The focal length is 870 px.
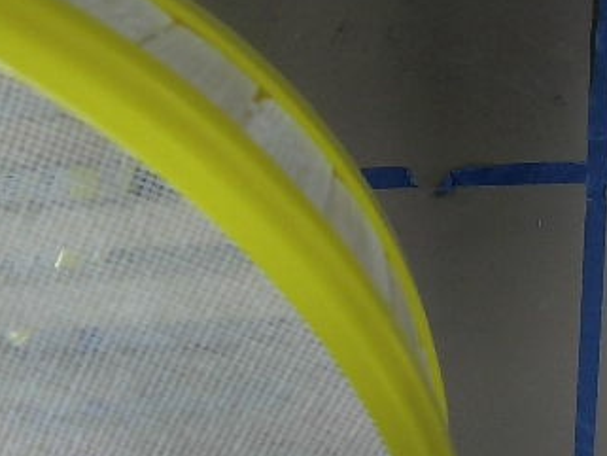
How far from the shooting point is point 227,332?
0.547 ft

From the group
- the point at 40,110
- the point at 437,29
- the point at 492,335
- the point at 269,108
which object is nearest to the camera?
the point at 269,108

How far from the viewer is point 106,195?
0.161m

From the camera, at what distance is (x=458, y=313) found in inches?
16.08

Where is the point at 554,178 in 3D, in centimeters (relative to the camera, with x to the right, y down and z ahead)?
(11.3, -2.2, 38.6)

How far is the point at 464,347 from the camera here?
413 mm

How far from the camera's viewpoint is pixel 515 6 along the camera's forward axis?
0.366 meters

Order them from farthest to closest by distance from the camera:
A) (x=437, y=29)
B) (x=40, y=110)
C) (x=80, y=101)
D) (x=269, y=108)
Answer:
(x=437, y=29) → (x=40, y=110) → (x=269, y=108) → (x=80, y=101)

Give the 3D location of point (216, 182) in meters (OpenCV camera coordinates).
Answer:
(-0.010, -0.005, 0.107)

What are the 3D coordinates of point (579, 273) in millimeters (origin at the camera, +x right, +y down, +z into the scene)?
(128, 21, 398)

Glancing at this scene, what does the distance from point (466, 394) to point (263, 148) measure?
330 millimetres

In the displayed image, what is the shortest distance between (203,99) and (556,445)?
36.4 centimetres

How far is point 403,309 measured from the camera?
0.135 meters

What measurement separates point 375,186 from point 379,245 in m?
0.258

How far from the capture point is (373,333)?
11.7 cm

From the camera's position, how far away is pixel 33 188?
16.2cm

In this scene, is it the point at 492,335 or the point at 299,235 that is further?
the point at 492,335

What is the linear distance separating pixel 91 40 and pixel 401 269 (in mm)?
70

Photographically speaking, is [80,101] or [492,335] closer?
[80,101]

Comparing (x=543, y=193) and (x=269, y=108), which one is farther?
(x=543, y=193)

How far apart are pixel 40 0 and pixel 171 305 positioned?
2.94 inches

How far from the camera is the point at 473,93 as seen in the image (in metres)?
0.378

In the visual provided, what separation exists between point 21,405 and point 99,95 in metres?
0.095
